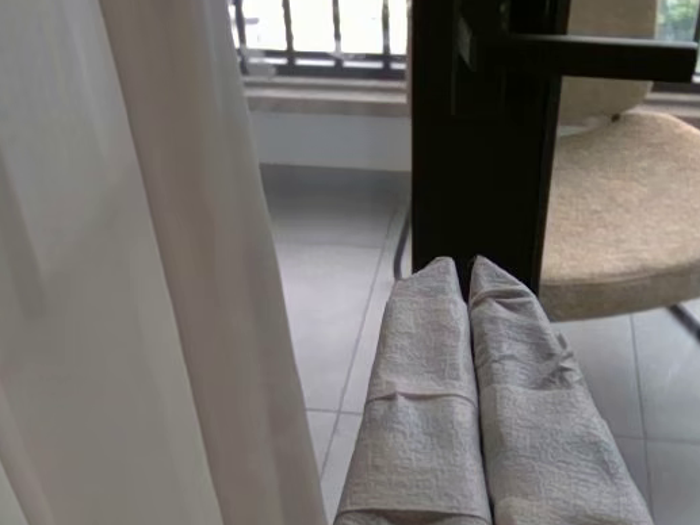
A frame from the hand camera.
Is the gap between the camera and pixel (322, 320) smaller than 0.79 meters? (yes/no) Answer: No
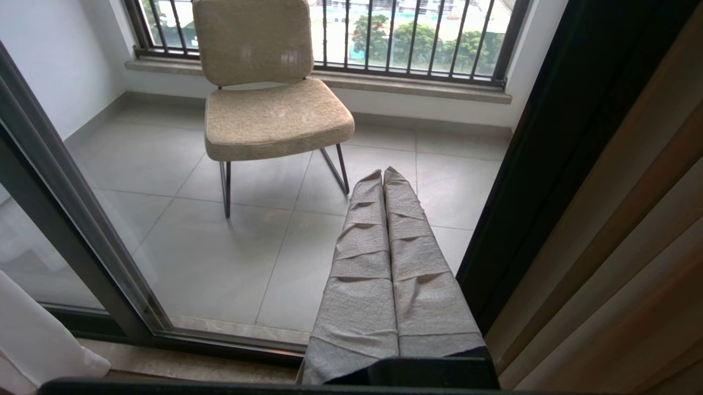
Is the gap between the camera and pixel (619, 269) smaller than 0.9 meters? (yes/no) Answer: Yes
